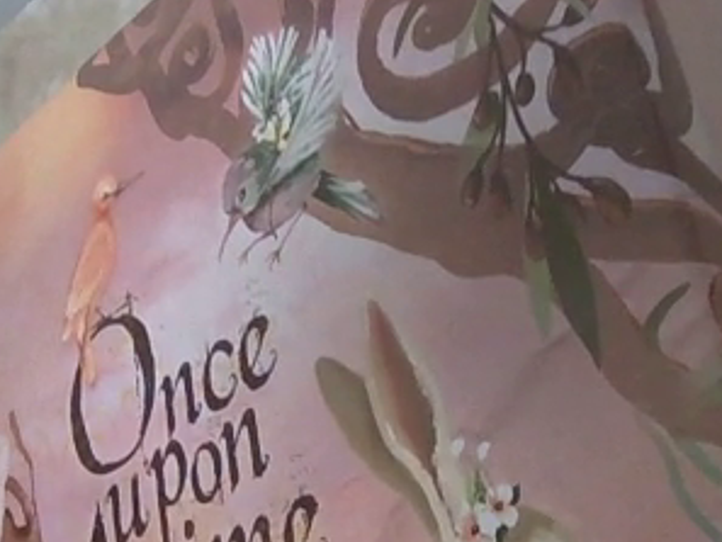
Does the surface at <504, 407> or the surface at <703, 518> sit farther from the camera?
surface at <504, 407>
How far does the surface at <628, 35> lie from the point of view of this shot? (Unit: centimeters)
10.7
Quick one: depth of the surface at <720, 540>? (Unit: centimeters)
8.8
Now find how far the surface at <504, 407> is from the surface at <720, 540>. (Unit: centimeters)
3.0
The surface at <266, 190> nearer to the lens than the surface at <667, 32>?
No
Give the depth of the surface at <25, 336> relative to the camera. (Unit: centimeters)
19.8
